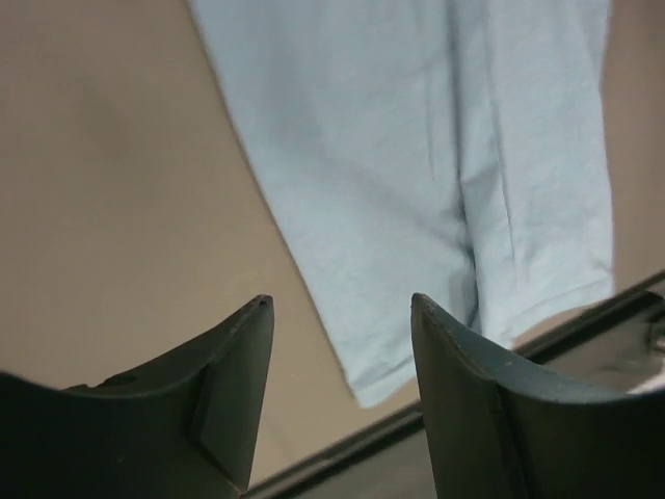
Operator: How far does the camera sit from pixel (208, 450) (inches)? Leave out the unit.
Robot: 3.1
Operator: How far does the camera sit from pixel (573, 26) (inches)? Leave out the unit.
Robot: 9.8
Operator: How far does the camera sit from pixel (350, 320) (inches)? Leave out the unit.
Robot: 11.6
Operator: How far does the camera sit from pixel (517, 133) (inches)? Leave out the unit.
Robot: 10.7
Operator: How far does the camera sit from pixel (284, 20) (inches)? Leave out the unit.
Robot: 7.9
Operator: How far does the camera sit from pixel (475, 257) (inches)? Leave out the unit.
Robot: 11.8
